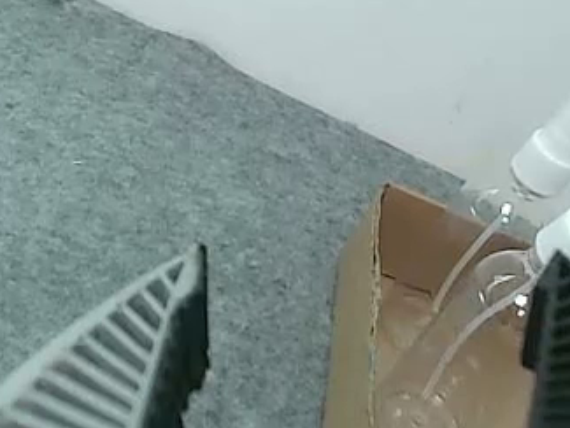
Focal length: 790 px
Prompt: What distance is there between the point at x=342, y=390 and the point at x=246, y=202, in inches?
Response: 5.0

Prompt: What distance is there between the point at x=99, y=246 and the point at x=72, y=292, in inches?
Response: 1.2

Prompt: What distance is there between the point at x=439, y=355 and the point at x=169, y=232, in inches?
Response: 5.4

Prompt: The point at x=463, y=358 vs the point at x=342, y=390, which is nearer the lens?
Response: point at x=342, y=390

